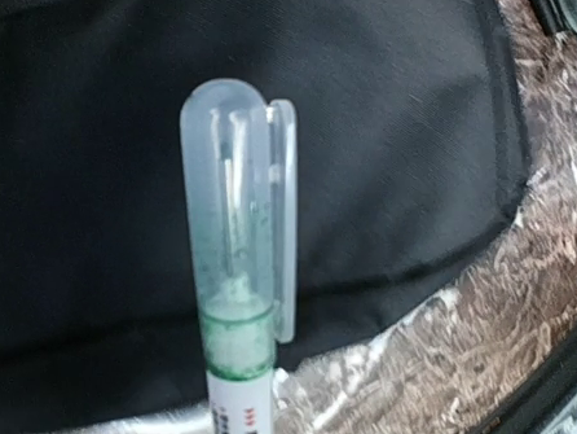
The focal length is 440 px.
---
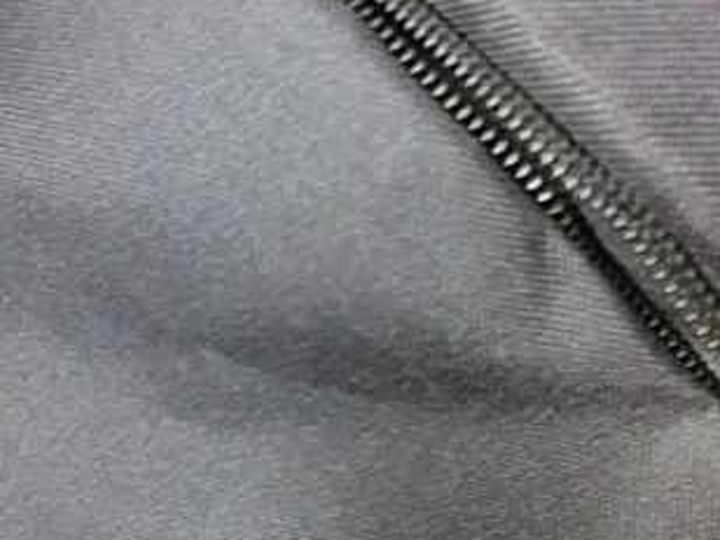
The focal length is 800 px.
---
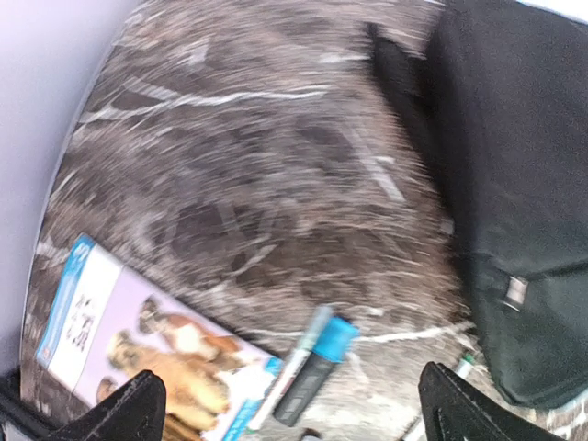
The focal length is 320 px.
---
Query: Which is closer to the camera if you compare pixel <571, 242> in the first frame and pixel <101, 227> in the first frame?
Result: pixel <101, 227> in the first frame
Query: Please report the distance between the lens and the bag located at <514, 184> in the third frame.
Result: roughly 0.210 metres
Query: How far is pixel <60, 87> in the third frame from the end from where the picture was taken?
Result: roughly 0.117 metres
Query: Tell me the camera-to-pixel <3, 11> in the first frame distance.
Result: roughly 0.113 metres
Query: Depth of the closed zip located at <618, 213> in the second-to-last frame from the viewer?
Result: roughly 0.088 metres
